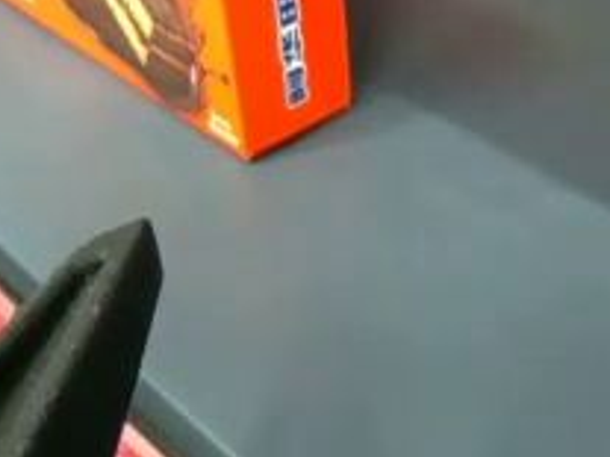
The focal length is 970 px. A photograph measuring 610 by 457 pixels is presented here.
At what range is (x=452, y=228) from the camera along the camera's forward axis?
278mm

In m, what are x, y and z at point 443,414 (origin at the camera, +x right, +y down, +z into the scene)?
(0.034, 0.045, 0.232)

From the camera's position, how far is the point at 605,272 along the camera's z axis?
0.846 feet

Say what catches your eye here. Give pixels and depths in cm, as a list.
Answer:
- shelf (587, 316): 24.7 cm

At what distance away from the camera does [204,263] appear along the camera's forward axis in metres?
0.280

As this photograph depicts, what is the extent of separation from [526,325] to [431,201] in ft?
0.180

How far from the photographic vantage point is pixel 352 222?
28.5 centimetres

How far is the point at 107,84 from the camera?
0.350m

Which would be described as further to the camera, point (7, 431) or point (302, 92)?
point (302, 92)

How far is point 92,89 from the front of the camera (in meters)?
0.348

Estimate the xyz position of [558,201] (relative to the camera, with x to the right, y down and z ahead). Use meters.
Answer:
(0.075, -0.008, 0.281)

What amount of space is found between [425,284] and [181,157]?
0.095m

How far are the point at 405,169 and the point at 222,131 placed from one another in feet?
0.192

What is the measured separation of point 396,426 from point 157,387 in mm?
60

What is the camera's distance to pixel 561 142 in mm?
301

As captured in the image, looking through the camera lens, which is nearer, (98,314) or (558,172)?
(98,314)

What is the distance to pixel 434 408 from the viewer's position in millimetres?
234

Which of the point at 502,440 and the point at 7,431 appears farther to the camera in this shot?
the point at 502,440
